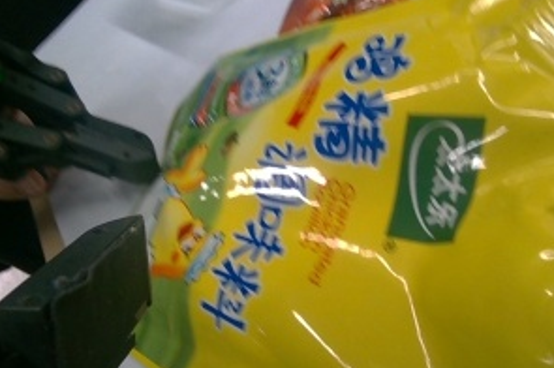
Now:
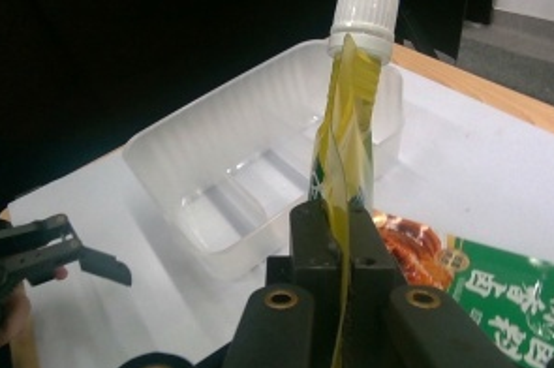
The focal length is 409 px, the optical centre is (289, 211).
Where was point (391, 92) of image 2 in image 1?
out of view
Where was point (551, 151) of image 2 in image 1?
out of view
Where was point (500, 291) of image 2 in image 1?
out of view
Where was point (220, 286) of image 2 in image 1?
[210, 20]
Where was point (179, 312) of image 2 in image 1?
[169, 66]
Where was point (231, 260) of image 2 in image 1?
out of view
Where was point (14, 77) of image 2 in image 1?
[23, 31]
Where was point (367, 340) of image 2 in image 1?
on the gripper
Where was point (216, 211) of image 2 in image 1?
out of view
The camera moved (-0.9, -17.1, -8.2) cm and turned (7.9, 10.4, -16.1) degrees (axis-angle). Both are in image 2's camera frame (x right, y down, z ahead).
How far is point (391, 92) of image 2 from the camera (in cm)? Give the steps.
Same point in image 1: out of view, so can't triangulate
Estimated depth ≈ 37.4 cm
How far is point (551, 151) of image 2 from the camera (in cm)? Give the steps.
Same point in image 1: out of view, so can't triangulate
Estimated depth ≈ 37.7 cm
